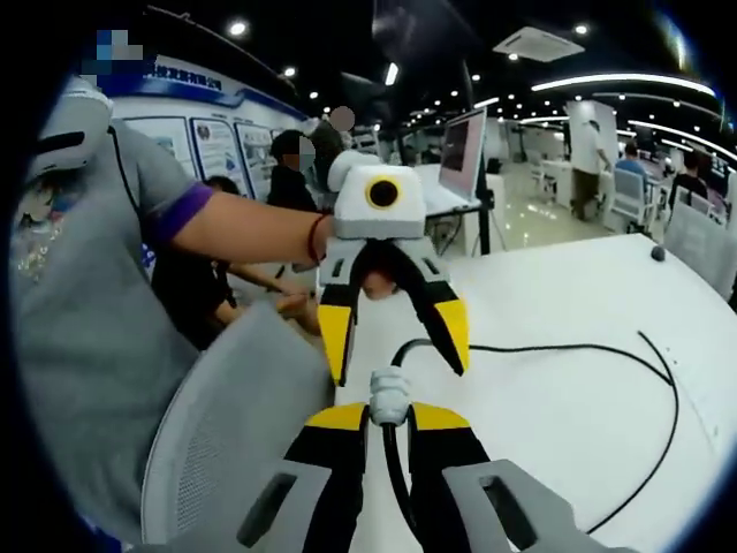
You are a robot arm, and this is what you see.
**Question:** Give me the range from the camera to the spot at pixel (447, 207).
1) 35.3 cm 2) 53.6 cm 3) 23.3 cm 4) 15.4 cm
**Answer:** 2

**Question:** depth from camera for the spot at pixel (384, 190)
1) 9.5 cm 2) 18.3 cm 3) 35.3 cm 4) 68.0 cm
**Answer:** 2

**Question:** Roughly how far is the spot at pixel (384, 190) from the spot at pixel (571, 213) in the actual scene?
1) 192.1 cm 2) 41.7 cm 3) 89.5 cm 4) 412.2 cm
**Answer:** 4

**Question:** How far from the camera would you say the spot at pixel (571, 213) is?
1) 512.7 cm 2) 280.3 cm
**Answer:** 2

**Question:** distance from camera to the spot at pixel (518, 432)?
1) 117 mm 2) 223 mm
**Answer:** 2

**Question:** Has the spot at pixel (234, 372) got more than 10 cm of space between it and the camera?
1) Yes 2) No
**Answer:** 1

